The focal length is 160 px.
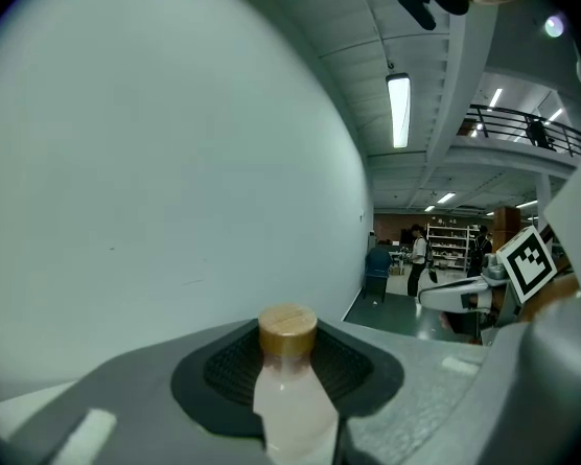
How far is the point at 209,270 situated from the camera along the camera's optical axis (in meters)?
0.342

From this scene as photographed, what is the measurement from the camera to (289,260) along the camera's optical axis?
2.087 feet

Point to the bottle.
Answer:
[296,415]

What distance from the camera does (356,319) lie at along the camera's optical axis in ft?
5.317

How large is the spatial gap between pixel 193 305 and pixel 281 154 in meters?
0.573

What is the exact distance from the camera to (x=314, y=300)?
85.6 cm

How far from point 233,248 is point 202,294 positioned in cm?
14.2

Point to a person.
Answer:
(417, 253)

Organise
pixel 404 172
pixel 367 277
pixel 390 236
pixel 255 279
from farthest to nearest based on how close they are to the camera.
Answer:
pixel 390 236, pixel 404 172, pixel 367 277, pixel 255 279

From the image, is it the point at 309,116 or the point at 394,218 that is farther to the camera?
the point at 394,218

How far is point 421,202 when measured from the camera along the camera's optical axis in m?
3.899

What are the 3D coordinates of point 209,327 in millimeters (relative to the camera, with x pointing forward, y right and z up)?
(330, -203, -239)

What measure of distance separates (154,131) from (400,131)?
6.642 ft

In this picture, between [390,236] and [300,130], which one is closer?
[300,130]

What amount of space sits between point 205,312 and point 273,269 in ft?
0.895

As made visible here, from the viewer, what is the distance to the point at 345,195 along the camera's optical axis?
1315mm

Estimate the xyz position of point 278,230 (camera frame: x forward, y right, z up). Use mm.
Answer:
(570, -43, 8)

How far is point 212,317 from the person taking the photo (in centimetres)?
34.1

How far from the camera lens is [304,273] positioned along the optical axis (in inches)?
29.31
